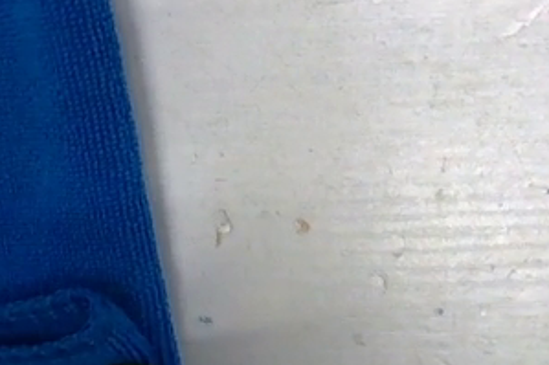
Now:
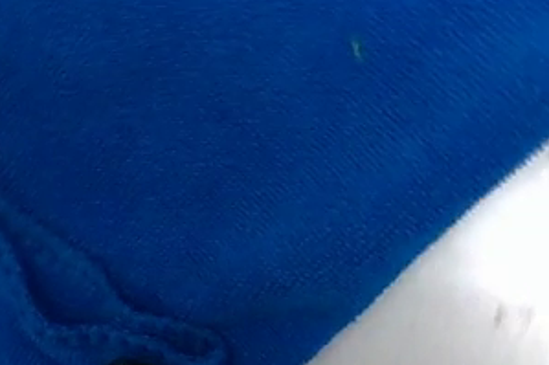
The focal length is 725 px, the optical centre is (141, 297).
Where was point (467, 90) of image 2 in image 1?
out of view
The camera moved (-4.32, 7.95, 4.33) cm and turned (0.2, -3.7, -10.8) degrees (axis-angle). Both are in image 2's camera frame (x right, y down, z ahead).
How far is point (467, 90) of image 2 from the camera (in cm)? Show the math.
Match in image 1: out of view, so can't triangulate
Estimated depth ≈ 11.4 cm
